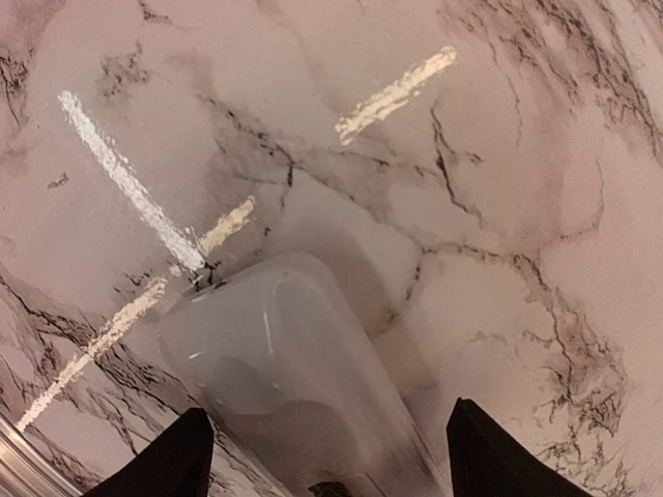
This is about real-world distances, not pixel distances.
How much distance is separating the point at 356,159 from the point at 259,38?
0.04 meters

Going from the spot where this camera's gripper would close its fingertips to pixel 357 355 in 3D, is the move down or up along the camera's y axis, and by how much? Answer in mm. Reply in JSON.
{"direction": "up", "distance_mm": 22}

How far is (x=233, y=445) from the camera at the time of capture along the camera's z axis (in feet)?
0.34

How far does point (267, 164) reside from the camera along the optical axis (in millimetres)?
84

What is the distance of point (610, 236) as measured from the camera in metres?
0.10

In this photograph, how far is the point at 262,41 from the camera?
3.03 inches

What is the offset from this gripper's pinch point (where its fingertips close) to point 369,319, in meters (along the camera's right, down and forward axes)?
(0.010, -0.031, 0.002)

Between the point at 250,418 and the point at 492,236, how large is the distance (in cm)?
8.4

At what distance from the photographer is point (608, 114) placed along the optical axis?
0.09 metres

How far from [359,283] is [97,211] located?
74 millimetres

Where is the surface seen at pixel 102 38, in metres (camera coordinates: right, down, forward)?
(-0.060, -0.056, 0.073)

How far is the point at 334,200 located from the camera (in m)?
0.09

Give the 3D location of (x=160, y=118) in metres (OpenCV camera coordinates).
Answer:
(-0.041, -0.032, 0.080)

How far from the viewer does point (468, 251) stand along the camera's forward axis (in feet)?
0.30

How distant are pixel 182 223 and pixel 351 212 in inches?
1.70

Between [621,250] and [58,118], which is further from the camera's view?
[621,250]

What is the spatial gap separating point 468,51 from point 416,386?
98 mm

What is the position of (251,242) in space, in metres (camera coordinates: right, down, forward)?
(-0.018, -0.001, 0.089)

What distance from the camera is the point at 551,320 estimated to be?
10.1cm

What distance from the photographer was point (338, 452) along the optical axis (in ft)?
0.30

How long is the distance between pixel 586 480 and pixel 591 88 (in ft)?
0.65

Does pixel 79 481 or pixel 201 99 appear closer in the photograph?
pixel 201 99

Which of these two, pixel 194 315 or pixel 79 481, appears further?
pixel 79 481

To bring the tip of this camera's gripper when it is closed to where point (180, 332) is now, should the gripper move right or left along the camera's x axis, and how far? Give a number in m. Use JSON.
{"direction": "left", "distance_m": 0.040}

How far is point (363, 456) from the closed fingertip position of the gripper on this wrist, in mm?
15
